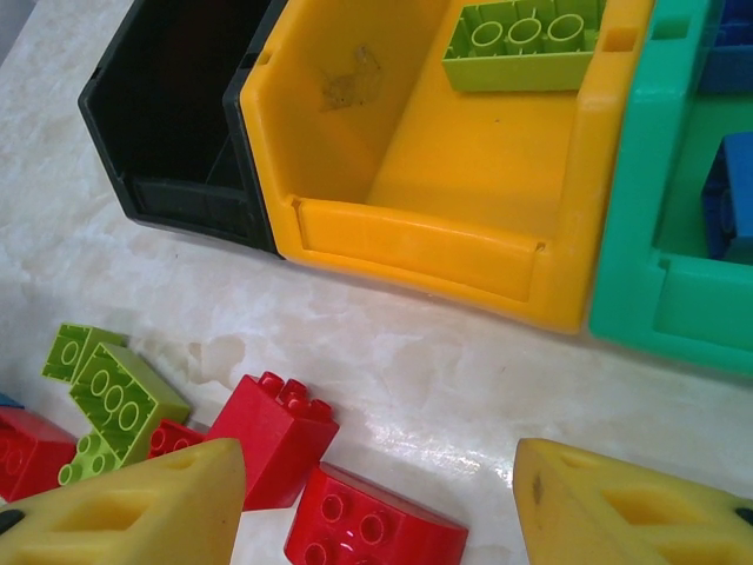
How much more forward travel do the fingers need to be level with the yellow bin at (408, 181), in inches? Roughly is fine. Around 6 in forward.
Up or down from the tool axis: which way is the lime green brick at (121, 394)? It's down.
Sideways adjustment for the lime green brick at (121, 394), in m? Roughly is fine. Just about 0.13 m to the left.
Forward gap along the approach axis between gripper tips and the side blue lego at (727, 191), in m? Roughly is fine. Approximately 0.06 m.
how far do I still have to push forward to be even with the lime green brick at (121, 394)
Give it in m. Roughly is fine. Roughly 0.11 m.
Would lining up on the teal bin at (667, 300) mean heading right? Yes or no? Yes.
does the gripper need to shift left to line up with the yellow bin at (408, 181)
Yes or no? No.
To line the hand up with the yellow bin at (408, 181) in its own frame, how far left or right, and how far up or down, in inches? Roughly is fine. It's 1 in to the right and 1 in up.
